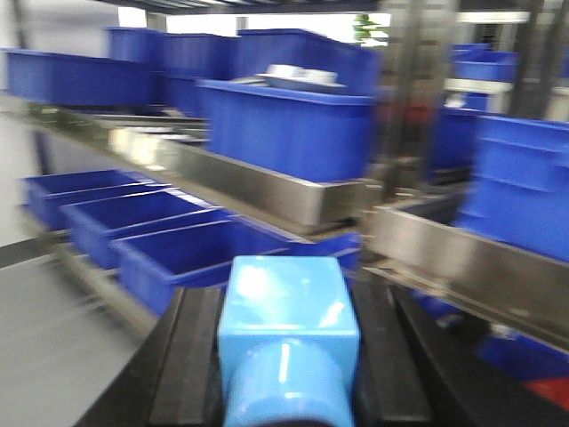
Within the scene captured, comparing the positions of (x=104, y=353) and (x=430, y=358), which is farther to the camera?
(x=104, y=353)

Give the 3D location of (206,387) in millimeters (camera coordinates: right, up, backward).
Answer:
(-14, -35, -81)

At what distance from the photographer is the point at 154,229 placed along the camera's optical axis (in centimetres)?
163.4

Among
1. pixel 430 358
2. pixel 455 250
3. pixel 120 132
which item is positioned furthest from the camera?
pixel 120 132

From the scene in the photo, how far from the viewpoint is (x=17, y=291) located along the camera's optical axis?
2049 mm

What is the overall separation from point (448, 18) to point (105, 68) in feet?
4.442

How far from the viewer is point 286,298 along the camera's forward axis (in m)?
0.106

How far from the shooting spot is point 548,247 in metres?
0.551

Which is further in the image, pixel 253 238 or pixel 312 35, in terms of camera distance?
pixel 253 238

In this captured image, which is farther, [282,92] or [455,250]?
[282,92]

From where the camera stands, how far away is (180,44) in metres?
1.769

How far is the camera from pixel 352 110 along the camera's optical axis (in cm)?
78.7

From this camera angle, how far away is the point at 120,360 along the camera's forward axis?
1.610 meters

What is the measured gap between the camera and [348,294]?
0.110 m

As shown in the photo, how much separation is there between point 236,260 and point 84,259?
1.687 metres

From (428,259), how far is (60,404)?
1.350 metres

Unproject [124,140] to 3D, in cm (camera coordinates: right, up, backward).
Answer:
(-41.7, 15.4, -117.3)

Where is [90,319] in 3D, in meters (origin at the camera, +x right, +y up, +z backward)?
(-0.794, -0.501, -1.845)

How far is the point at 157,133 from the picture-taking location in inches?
45.91

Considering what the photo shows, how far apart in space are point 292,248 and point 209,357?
1436 millimetres

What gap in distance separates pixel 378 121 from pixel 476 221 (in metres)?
0.242

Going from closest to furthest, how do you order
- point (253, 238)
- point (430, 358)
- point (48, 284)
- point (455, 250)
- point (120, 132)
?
1. point (430, 358)
2. point (455, 250)
3. point (120, 132)
4. point (253, 238)
5. point (48, 284)

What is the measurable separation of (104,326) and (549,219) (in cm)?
171.5
